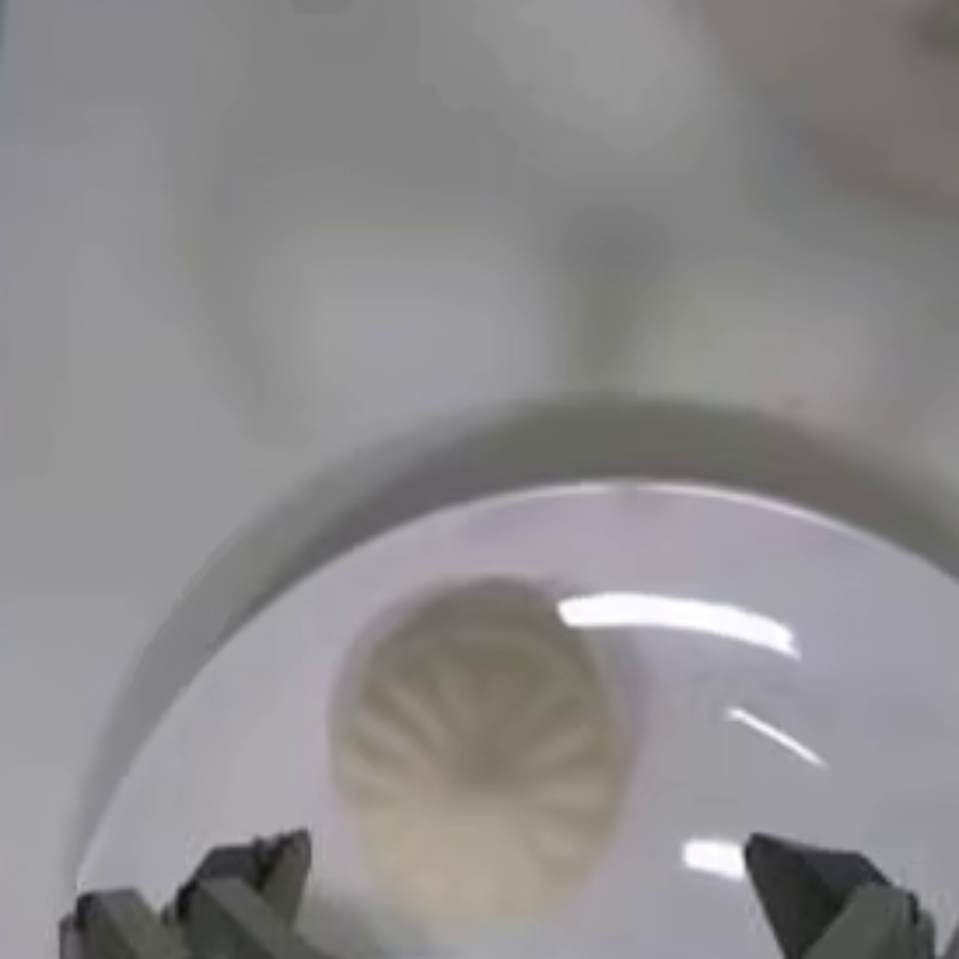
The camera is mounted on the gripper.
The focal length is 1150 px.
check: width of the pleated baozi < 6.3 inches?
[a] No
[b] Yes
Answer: [b] Yes
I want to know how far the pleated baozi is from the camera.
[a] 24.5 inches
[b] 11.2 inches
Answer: [b] 11.2 inches
